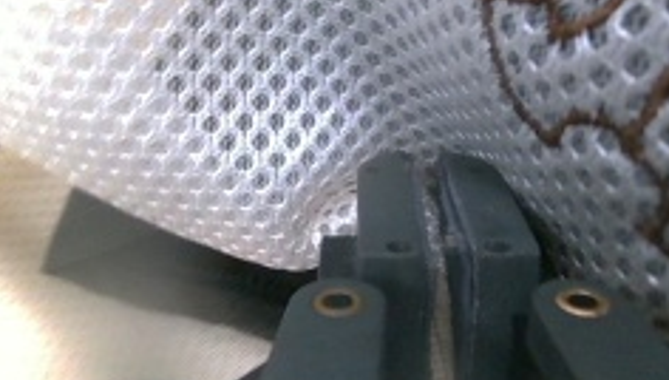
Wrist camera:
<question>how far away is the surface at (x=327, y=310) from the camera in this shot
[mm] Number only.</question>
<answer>69</answer>
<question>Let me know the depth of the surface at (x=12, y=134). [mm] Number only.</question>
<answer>130</answer>
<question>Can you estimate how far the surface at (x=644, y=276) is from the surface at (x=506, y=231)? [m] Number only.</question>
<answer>0.019</answer>
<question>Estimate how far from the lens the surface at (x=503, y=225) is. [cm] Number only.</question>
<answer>8.3</answer>
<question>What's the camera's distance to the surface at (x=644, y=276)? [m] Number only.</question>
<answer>0.079</answer>
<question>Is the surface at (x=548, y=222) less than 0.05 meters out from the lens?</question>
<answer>No</answer>
